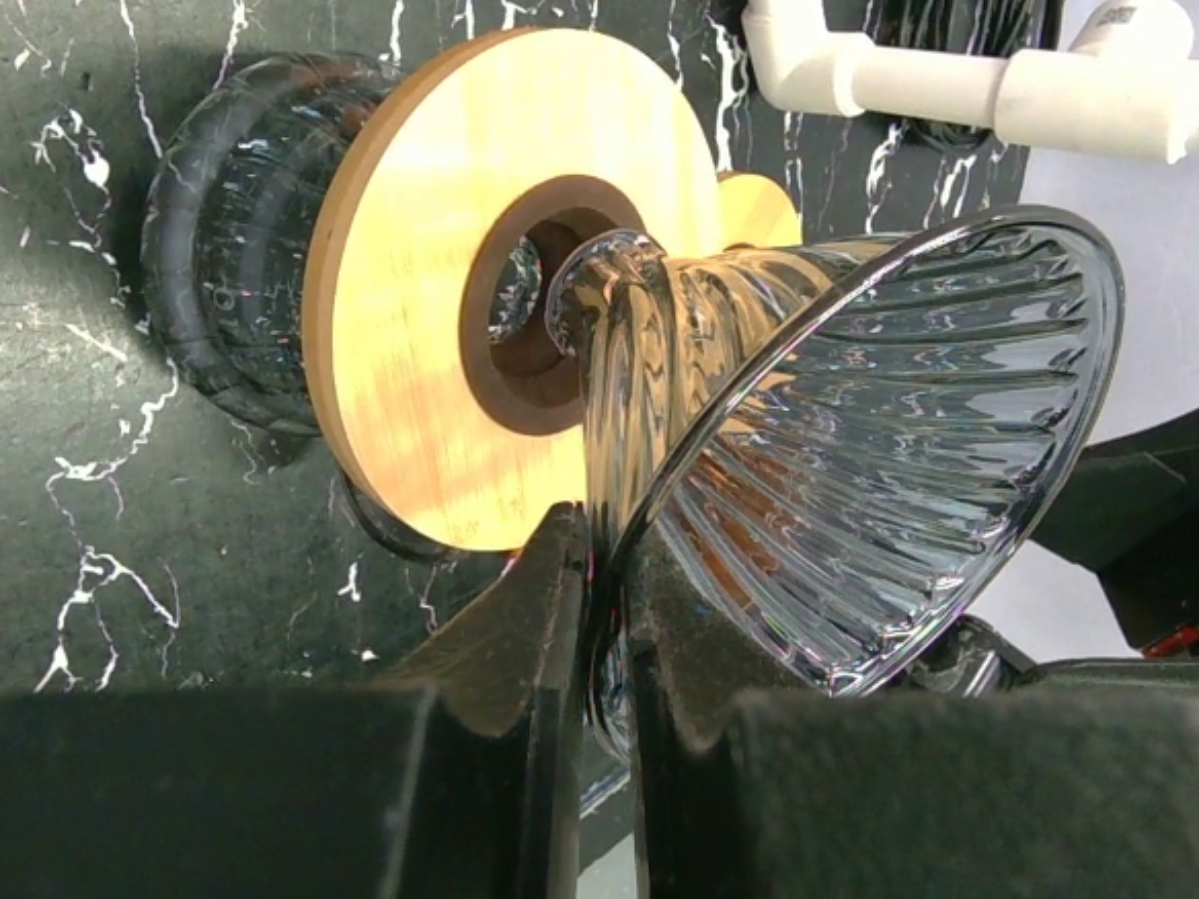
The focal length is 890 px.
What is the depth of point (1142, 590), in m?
0.33
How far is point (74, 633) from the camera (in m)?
0.25
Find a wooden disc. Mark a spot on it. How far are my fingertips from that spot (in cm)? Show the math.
Where the fingertips would meet: pixel (604, 521), depth ~ 14.9 cm
Wooden disc: pixel (534, 140), depth ~ 18.3 cm
Forward = object depth - fingertip depth = 18.3 - 14.9 = 3.4 cm
Right of the fingertips ~ -1.5 cm
Down from the fingertips ~ -7.4 cm
Distance = sqrt(forward**2 + right**2 + down**2) = sqrt(3.4**2 + (-1.5)**2 + (-7.4)**2) = 8.3 cm
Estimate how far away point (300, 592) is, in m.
0.31
